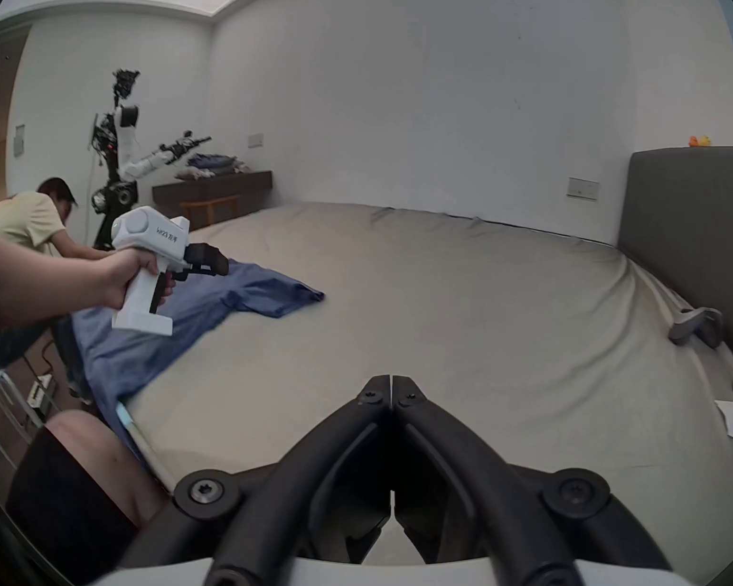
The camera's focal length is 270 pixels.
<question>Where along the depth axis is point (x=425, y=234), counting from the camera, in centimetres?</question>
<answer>Roughly 103 centimetres from the viewpoint.</answer>
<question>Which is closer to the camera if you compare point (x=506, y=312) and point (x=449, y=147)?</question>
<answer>That would be point (x=506, y=312).</answer>
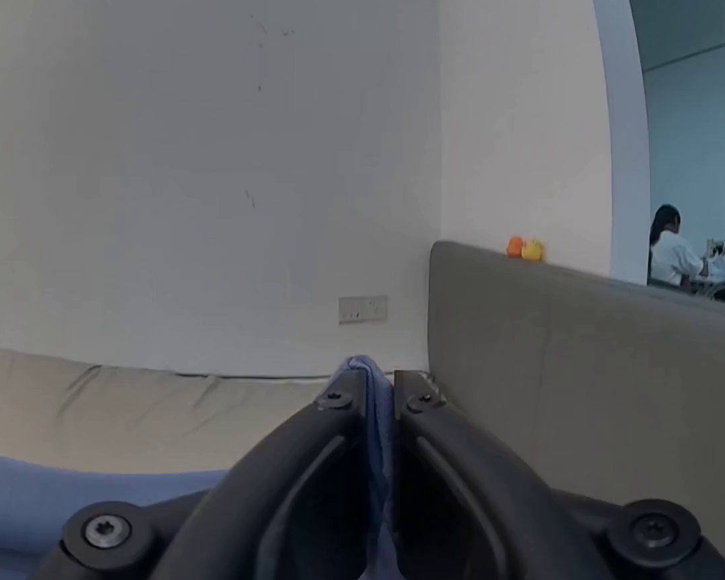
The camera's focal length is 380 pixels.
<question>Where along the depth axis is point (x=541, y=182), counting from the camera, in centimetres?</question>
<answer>Roughly 74 centimetres from the viewpoint.</answer>
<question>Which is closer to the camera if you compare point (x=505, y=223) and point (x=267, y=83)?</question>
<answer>That would be point (x=505, y=223).</answer>
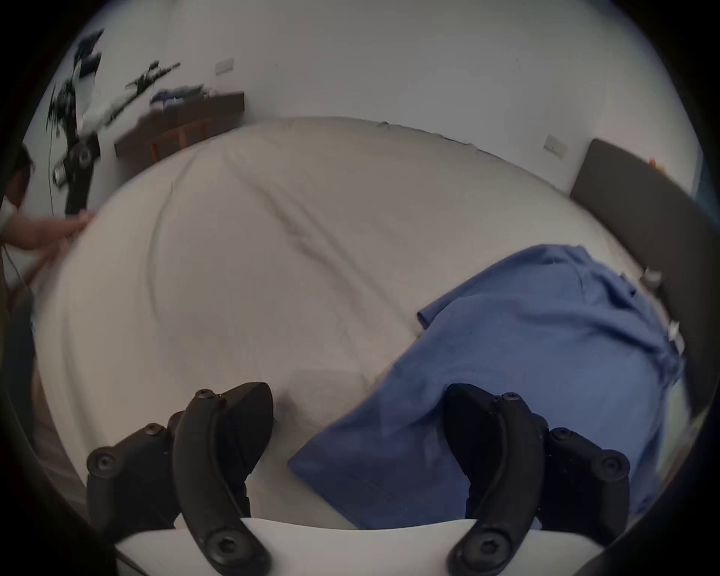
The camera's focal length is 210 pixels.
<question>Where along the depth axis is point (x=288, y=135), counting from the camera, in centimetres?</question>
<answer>Roughly 44 centimetres from the viewpoint.</answer>
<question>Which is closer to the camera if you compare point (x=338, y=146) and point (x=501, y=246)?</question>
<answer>That would be point (x=501, y=246).</answer>
